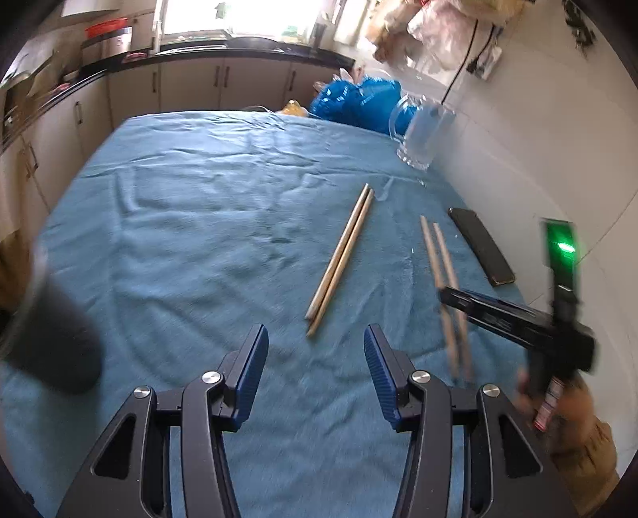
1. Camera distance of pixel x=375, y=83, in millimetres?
Depth: 563 mm.
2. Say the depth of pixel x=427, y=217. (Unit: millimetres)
The camera is 350 mm from pixel x=427, y=217.
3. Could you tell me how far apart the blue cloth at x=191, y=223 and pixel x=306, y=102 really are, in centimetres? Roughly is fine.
Close to 133 cm.
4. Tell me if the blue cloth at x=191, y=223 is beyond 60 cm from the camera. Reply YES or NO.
NO
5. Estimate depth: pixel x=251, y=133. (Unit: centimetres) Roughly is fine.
37 cm or so.
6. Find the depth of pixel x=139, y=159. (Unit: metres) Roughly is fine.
That's 0.26 m.
